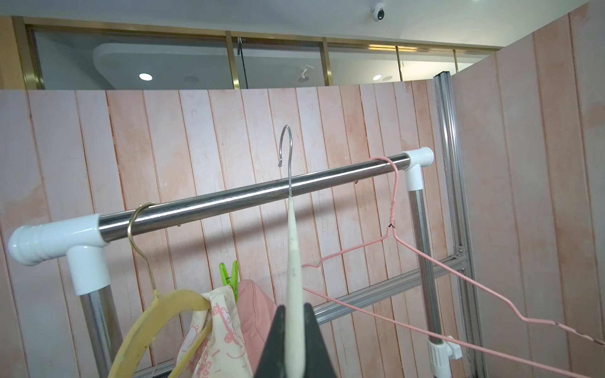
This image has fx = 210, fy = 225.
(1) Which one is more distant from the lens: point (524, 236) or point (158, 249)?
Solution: point (524, 236)
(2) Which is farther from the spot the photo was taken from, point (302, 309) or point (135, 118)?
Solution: point (135, 118)
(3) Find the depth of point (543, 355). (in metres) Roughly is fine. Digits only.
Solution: 0.56
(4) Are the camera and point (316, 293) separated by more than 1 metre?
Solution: No
